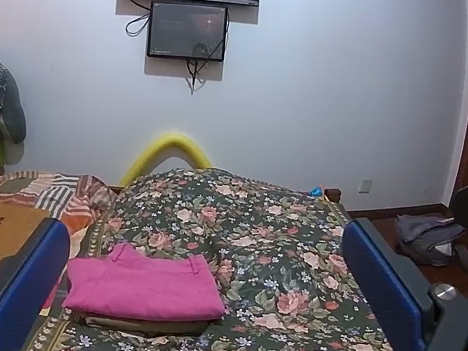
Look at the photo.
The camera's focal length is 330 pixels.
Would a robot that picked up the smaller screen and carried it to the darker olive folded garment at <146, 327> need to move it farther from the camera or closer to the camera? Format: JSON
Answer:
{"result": "closer"}
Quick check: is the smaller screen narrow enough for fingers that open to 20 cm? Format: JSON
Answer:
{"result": false}
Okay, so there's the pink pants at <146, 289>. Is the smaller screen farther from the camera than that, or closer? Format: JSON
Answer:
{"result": "farther"}
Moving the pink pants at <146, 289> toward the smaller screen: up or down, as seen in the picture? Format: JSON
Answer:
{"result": "up"}
